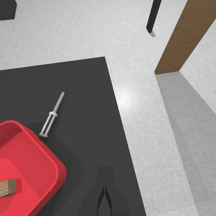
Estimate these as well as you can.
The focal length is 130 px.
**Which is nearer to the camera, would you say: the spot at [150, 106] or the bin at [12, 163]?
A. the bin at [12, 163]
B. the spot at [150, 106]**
A

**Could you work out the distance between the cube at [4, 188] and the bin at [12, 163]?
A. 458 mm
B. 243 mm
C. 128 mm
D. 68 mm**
D

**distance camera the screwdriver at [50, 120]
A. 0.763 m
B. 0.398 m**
B

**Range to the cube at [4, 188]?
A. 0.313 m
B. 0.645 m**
A

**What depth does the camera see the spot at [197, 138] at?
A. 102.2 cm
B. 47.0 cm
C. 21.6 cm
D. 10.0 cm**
A

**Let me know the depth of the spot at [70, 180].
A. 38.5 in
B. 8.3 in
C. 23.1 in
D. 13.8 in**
D

